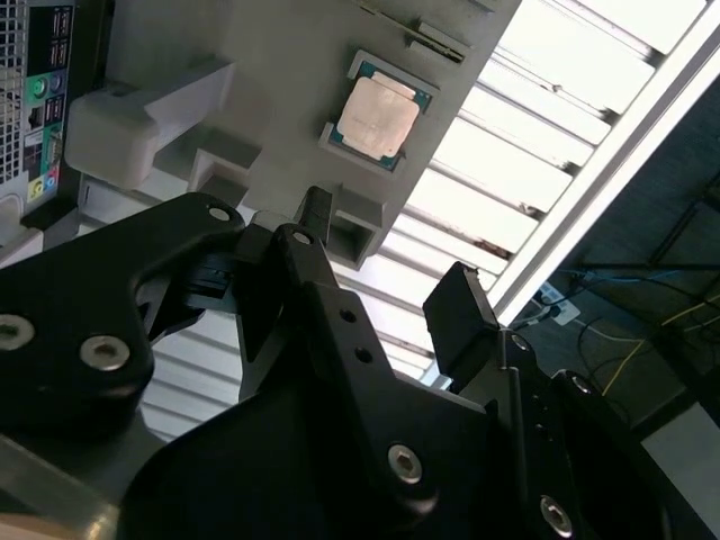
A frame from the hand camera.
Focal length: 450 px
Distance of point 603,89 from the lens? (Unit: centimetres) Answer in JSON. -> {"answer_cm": 28.6}
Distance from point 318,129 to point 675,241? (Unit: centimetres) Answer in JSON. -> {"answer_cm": 128.6}
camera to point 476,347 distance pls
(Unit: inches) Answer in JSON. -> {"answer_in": 5.0}
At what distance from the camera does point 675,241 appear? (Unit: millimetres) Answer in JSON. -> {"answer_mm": 1216}
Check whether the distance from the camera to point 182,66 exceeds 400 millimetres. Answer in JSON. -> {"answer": false}
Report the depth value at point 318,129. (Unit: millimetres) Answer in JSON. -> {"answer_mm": 300}
